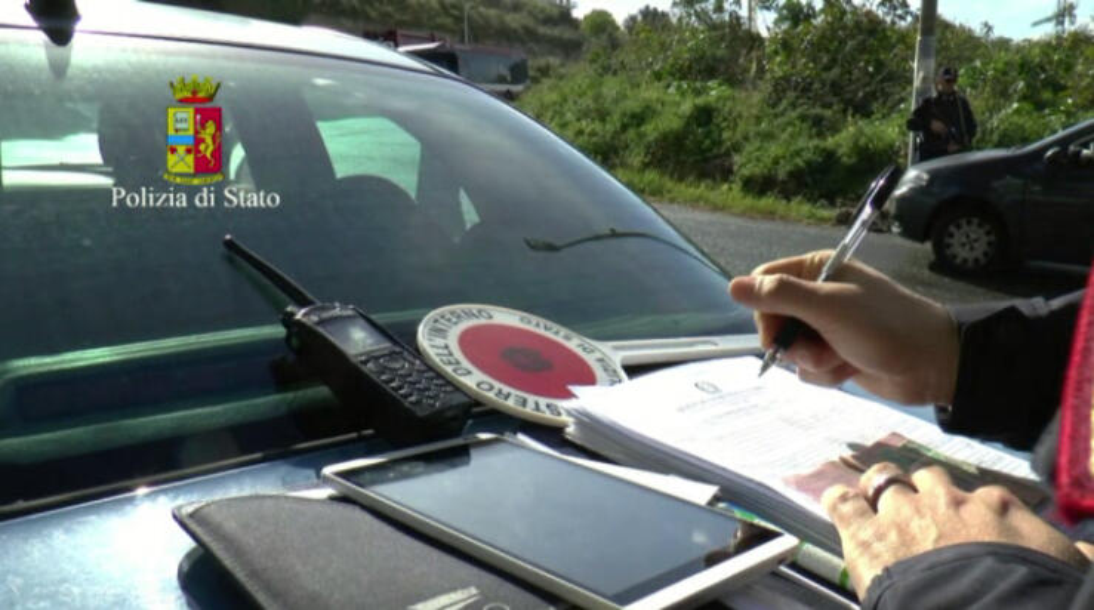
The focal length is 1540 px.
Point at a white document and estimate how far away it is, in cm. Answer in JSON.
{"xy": [749, 424], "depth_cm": 92.9}
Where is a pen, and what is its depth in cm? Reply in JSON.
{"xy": [840, 255], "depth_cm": 94.7}
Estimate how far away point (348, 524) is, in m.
0.748
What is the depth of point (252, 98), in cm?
110.9
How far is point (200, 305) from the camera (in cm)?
93.5
